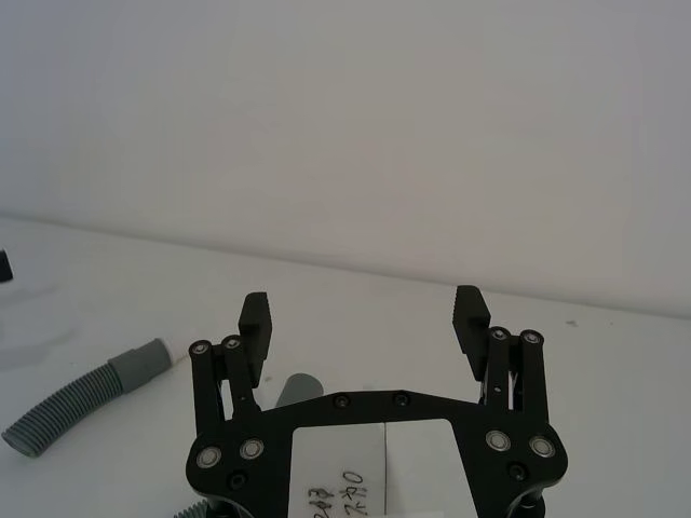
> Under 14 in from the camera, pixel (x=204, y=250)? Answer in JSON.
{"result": false}
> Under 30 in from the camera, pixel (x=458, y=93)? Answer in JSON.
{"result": true}
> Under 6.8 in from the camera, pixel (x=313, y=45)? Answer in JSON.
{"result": false}
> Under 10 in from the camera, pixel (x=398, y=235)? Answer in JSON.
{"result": false}
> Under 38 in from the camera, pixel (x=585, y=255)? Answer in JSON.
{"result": true}
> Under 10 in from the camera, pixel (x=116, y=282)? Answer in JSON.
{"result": false}
